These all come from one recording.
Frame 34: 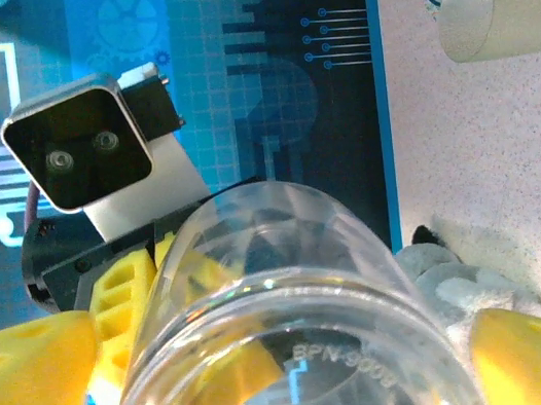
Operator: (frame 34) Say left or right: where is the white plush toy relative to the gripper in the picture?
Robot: right
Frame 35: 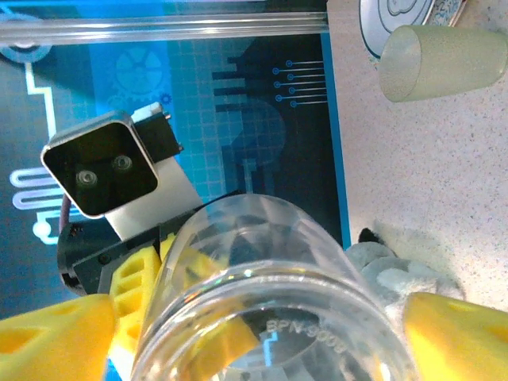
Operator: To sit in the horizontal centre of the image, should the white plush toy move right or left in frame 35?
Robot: left
